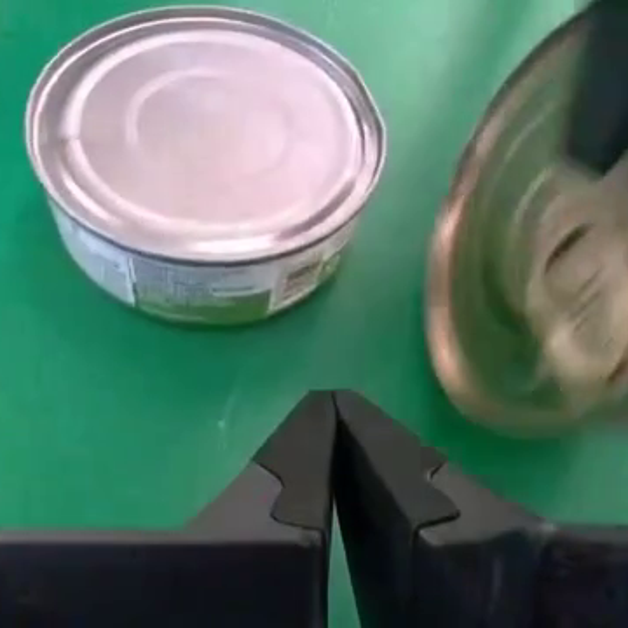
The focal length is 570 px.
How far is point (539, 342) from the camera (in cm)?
11.0
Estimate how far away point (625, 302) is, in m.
0.094
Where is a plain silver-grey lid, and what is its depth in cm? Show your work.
Position in the image: (203, 157)
Edges: (27, 135), (382, 135)
Apparent span = 382 − 27 = 355 px
True span ≈ 8.3 cm
Distance from the camera = focal length × true span / apparent span = 570 × 8.3 / 355 = 13.3 cm
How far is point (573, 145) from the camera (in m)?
0.101
